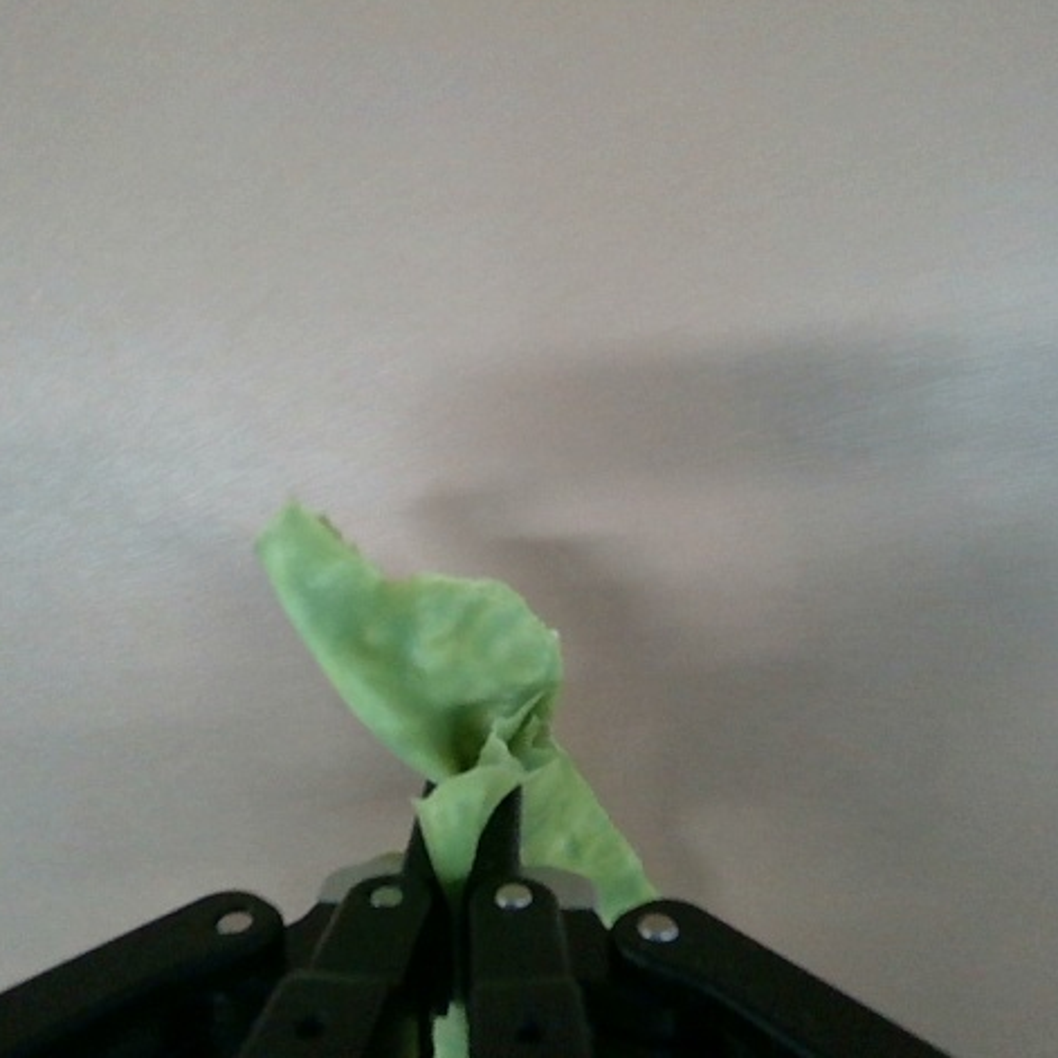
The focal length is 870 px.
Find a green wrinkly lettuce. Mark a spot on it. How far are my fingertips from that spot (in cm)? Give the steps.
Where the fingertips would meet: pixel (471, 857), depth: about 16.4 cm
Green wrinkly lettuce: pixel (452, 670), depth: about 15.6 cm
Forward = object depth - fingertip depth = 15.6 - 16.4 = -0.8 cm
Right of the fingertips: about -0.3 cm
Down from the fingertips: about -3.7 cm
Straight-line distance = sqrt(forward^2 + right^2 + down^2) = sqrt((-0.8)^2 + (-0.3)^2 + (-3.7)^2) = 3.8 cm
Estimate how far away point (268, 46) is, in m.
0.196
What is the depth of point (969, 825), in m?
0.215
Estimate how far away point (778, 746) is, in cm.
21.3
